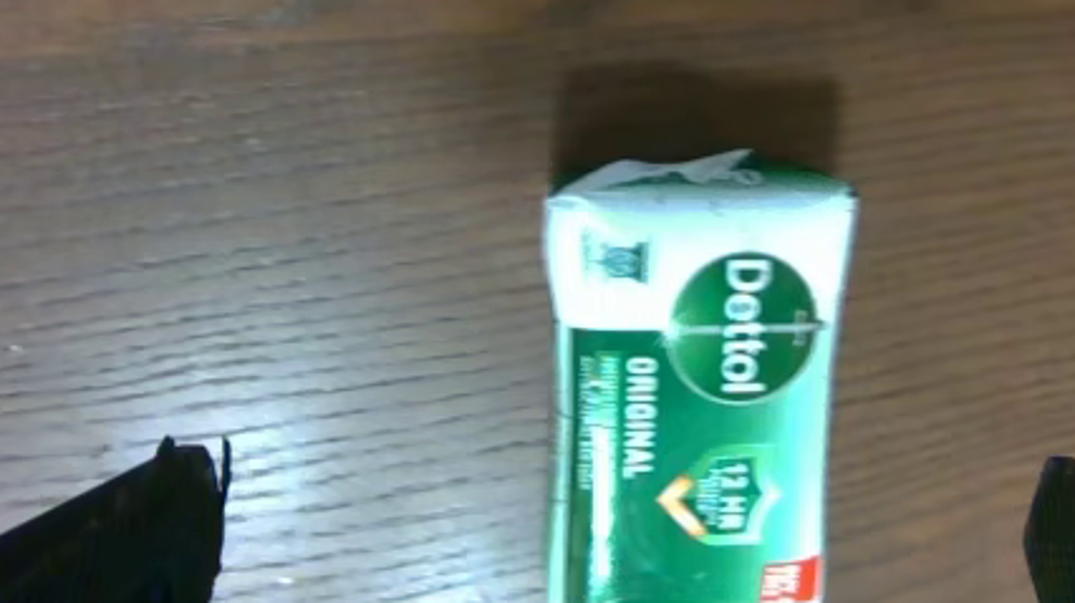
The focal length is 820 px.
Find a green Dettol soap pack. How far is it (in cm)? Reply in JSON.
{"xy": [697, 248], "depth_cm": 14.3}
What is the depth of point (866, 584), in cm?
19.4
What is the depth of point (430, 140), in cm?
16.2
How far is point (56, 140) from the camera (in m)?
0.15
